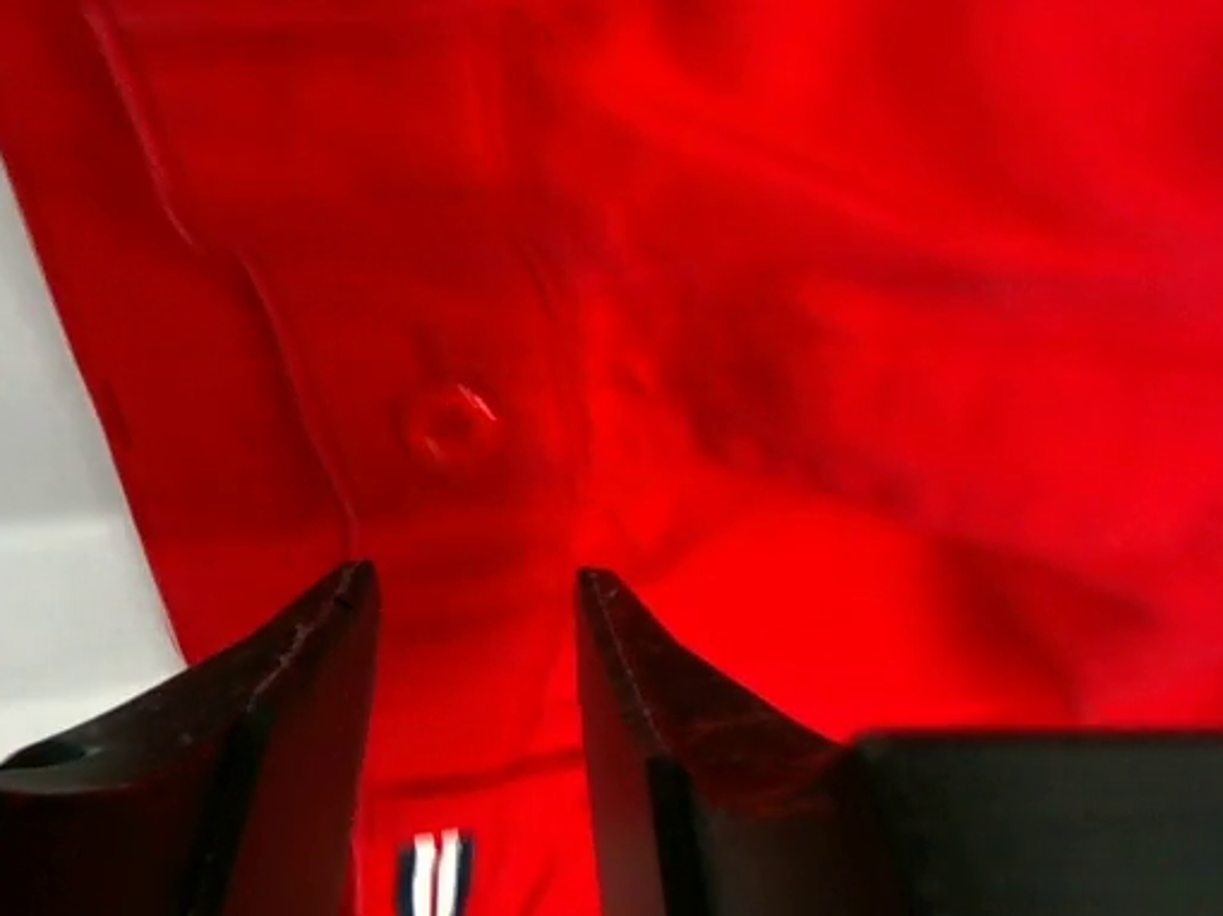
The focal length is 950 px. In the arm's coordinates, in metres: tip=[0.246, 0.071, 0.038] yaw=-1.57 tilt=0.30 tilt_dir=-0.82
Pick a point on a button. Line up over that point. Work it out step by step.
Button: pixel (449, 423)
Spot straight below the gripper: (456, 527)
Offset right in the picture: about 0.000 m
Offset up in the picture: about 0.019 m
Picture right, in the arm's axes = (cos(yaw), sin(yaw)) = (cos(-1.57), sin(-1.57)) = (0.001, -1.000)
Picture up, in the arm's axes = (-sin(yaw), cos(yaw)) = (1.000, 0.001)
Move = offset right * picture right + offset up * picture up = 0.000 * (0.001, -1.000) + 0.019 * (1.000, 0.001) = (0.019, 0.000) m
Goal = tip + move = (0.246, 0.071) + (0.019, 0.000) = (0.265, 0.071) m
Length of the move = sqrt(0.019^2 + 0.000^2) = 0.019 m
Lined up already (within 0.02 m)? 0.019 < 0.02, so yes
